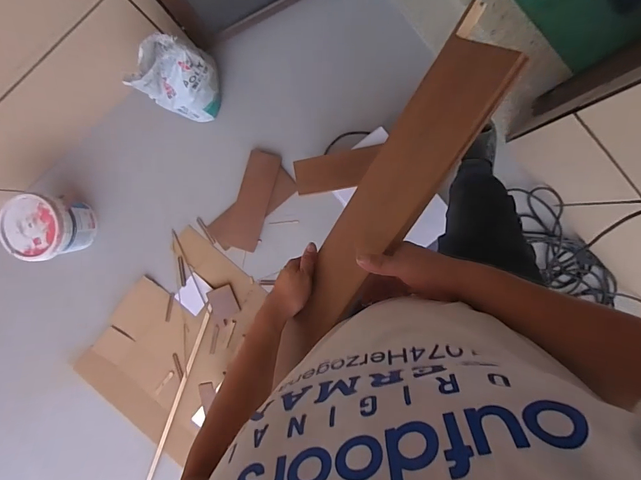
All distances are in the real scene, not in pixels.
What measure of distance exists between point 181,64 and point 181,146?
39.2cm

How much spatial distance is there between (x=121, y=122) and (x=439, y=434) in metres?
1.618

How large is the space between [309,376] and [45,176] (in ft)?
5.259

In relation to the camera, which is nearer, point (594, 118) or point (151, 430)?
point (594, 118)

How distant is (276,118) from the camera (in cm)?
152.9

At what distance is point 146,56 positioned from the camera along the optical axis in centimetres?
114.7

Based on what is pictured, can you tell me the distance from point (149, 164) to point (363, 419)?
1.532m

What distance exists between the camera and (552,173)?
1.414m

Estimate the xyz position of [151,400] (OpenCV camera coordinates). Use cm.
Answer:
(-75.4, 71.7, 162.5)

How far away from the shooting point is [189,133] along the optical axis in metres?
1.510

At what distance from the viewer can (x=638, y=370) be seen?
367mm

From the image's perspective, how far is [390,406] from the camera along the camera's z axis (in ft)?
0.855

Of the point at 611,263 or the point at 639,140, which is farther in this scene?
the point at 611,263

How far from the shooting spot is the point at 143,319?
62.26 inches

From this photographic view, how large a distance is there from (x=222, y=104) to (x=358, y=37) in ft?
1.968

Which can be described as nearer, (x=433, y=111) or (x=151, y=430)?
(x=433, y=111)

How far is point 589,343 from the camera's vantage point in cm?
39.2

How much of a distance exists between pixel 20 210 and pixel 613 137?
2129 millimetres

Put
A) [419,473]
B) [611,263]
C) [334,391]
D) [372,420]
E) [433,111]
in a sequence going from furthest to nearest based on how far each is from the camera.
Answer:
[611,263], [433,111], [334,391], [372,420], [419,473]

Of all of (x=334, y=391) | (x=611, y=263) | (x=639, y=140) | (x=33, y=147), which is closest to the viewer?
(x=334, y=391)

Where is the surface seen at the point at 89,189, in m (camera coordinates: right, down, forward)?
(-0.982, -0.215, 1.534)

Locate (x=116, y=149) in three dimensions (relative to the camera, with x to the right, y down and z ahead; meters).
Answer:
(-0.841, -0.375, 1.495)

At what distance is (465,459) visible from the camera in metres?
0.210
